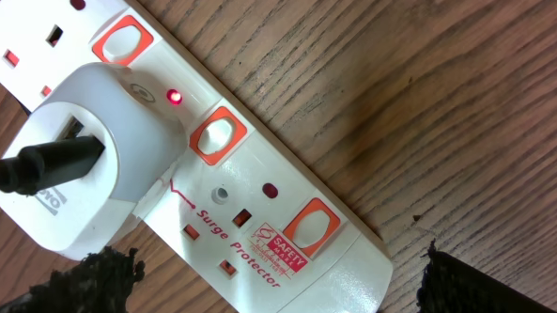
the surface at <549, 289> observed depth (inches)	5.4
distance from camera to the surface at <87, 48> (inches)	4.9
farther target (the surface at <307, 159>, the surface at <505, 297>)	surface at <307, 159>
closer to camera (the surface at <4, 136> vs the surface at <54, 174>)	surface at <54, 174>
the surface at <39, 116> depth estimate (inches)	3.8
